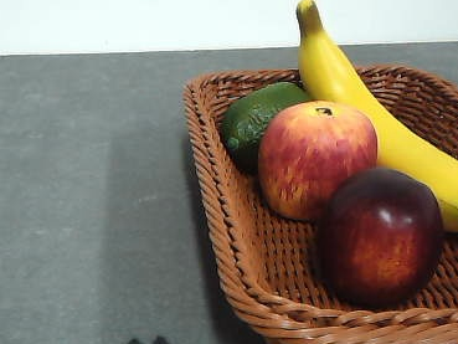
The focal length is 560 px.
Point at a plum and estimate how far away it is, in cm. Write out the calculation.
Pixel: (377, 237)
Endpoints: (348, 301), (410, 178)
Span in the image = √((410 − 348)² + (301 − 178)²) = 138 px
Real span ≈ 6.8 cm
Depth = focal length × real span ÷ span in the image = 560 × 6.8 ÷ 138 = 27.6 cm
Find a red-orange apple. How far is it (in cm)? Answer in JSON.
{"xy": [315, 158], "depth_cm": 32.3}
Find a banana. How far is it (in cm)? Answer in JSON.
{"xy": [387, 132], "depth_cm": 36.7}
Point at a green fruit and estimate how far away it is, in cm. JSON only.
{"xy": [257, 121], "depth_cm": 38.6}
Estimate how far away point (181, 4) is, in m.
0.686
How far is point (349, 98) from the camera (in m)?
0.386
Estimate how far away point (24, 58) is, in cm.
69.7
